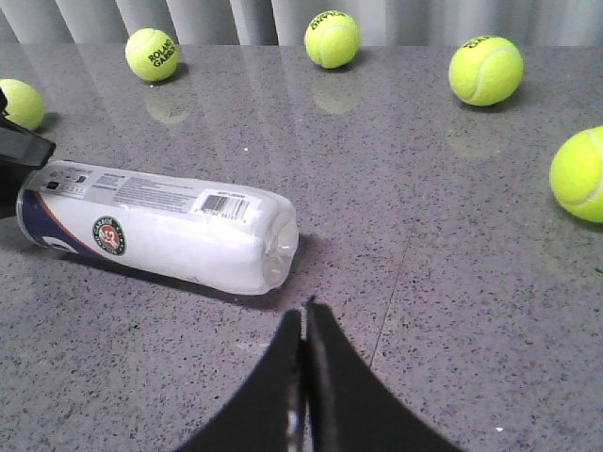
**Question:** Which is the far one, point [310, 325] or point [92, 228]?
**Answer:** Point [92, 228].

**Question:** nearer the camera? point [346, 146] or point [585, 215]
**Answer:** Point [585, 215].

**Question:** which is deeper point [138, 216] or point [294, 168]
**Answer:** Point [294, 168].

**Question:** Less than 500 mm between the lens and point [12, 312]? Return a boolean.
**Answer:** True

